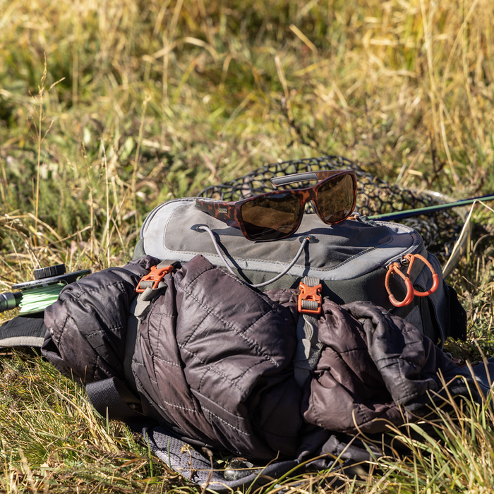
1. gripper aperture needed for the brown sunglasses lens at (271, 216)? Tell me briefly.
Somewhere near 0.056 metres.
